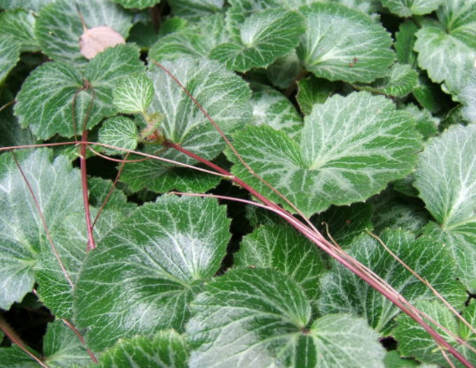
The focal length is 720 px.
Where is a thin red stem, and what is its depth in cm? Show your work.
Location: (42, 221)
Opposite edges: (14, 152), (73, 287)
Size in the image = √((73 - 14)² + (287 - 152)²) = 147 px
True size ≈ 4.5 cm
Distance = focal length × true size / size in the image = 720 × 4.5 / 147 = 22.0 cm
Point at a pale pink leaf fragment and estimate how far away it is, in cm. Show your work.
Location: (98, 40)
Opposite edges: (79, 47), (120, 33)
Size in the image = √((120 - 79)² + (47 - 33)²) = 43 px
True size ≈ 1.7 cm
Distance = focal length × true size / size in the image = 720 × 1.7 / 43 = 28.5 cm
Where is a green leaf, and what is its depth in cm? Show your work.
Location: (332, 152)
Opposite edges: (233, 174), (417, 134)
Size in the image = √((417 - 233)² + (174 - 134)²) = 188 px
True size ≈ 5.6 cm
Distance = focal length × true size / size in the image = 720 × 5.6 / 188 = 21.4 cm
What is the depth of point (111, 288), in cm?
20.0
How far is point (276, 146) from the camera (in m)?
0.22
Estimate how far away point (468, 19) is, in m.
0.28
